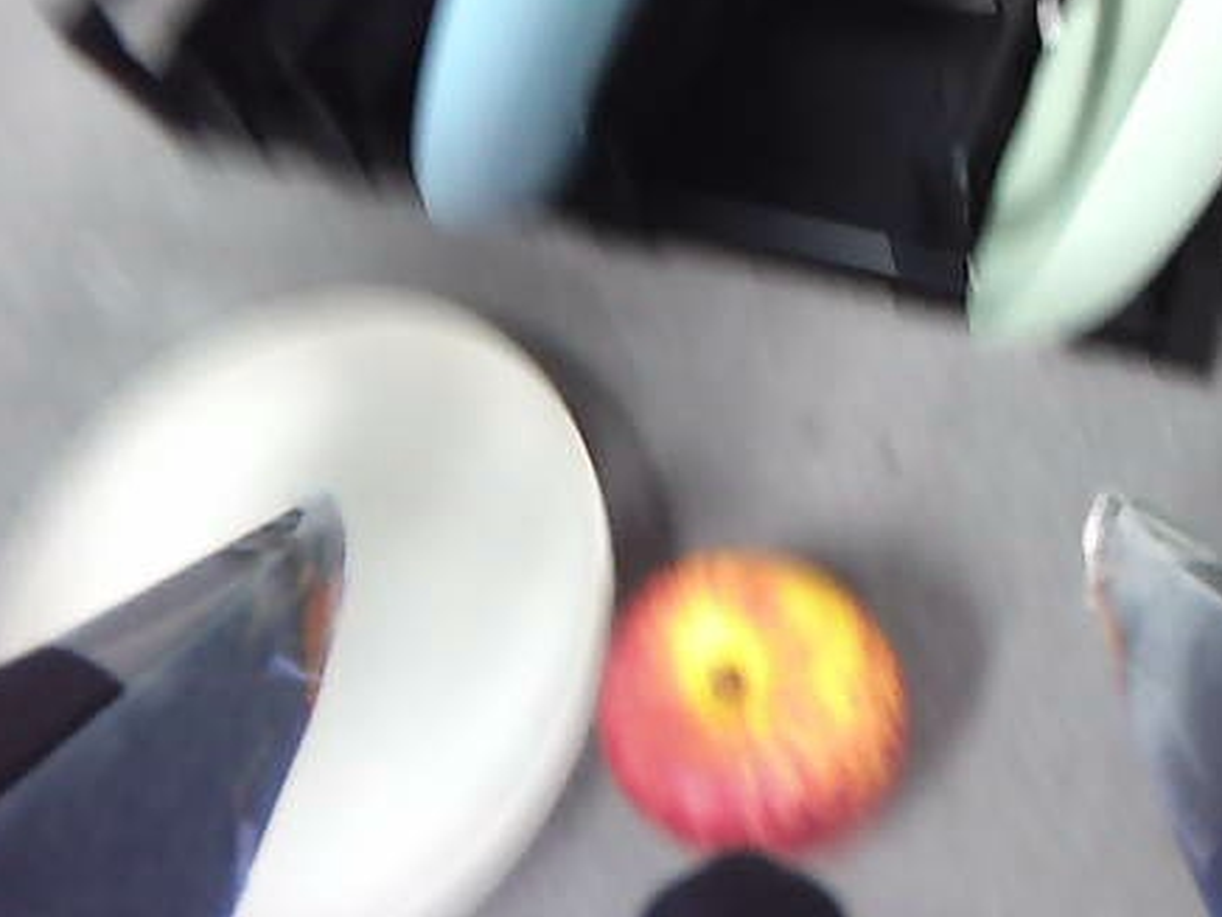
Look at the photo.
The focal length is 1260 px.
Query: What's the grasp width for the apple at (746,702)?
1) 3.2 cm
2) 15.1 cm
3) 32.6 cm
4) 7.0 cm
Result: 4) 7.0 cm
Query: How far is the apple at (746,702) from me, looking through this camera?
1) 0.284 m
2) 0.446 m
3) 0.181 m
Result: 1) 0.284 m
